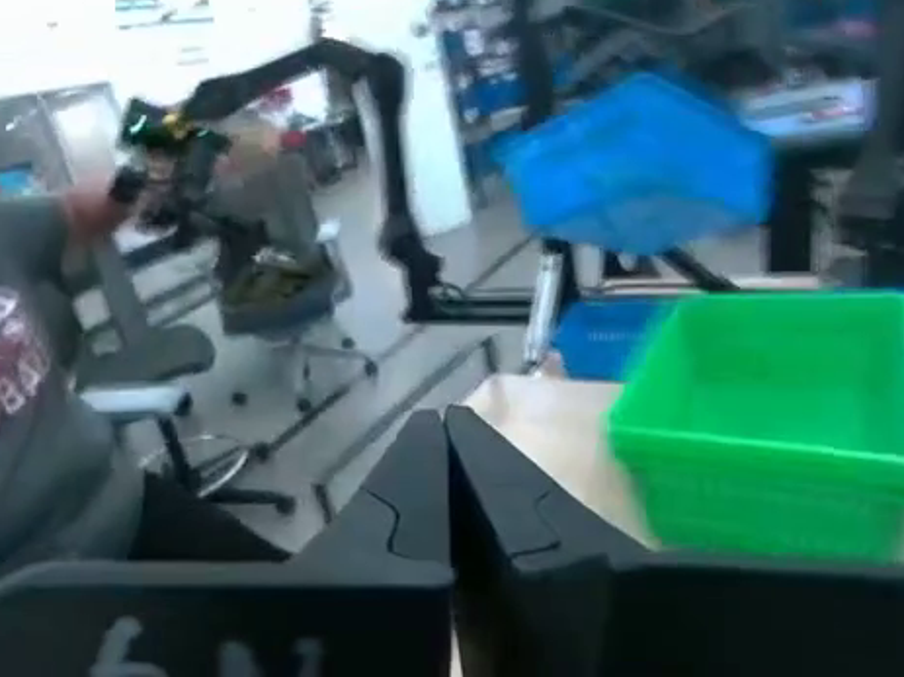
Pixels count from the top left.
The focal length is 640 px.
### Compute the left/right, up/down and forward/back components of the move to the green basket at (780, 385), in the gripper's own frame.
219 millimetres to the right, 99 millimetres down, 227 millimetres forward

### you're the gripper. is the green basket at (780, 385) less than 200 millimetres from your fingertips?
no

